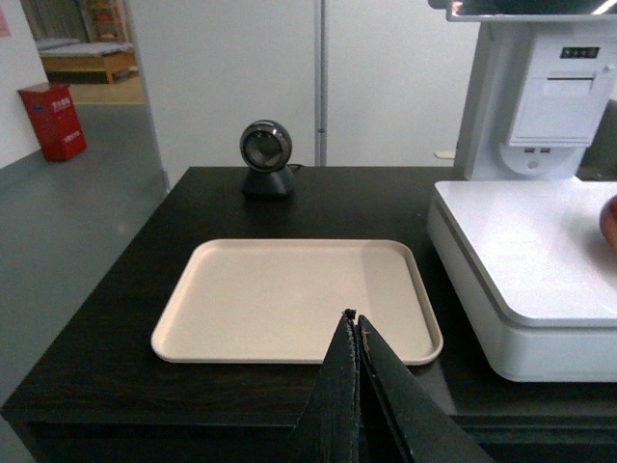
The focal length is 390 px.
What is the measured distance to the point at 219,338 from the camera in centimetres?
41.7

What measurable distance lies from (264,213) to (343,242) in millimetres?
168

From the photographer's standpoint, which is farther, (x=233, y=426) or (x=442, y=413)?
(x=233, y=426)

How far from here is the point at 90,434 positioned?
36.3cm

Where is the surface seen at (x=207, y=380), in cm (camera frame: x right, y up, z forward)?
(-10.8, -13.7, 37.5)

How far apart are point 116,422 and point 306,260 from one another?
288mm

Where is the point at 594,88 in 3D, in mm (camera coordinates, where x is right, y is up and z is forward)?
(374, 207, 524)

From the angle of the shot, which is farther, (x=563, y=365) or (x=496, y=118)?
(x=496, y=118)

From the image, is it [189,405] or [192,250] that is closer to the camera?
[189,405]

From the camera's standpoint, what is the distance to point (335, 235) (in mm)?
597

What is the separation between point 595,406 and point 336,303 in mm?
265

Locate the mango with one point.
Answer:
[611, 221]

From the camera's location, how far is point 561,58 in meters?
0.505

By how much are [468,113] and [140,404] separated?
61.1 cm

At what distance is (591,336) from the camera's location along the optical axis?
0.326 m

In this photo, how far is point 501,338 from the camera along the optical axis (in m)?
0.342

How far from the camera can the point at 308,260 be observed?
53.9cm

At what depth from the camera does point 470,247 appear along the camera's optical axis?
410 mm
